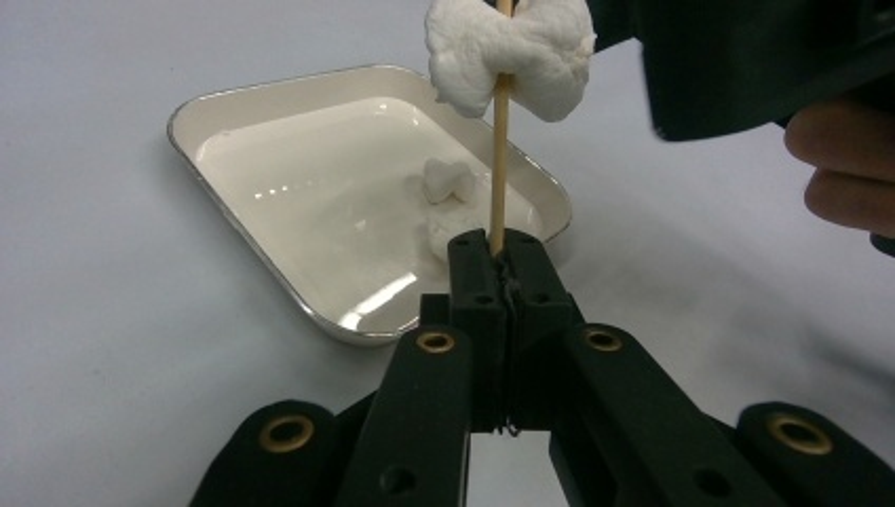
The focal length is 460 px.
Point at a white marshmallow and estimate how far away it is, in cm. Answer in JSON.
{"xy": [532, 45], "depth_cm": 10.2}
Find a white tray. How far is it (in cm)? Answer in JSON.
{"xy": [307, 148], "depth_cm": 23.0}
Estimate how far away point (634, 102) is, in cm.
38.7
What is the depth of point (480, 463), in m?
0.15
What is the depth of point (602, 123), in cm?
34.4
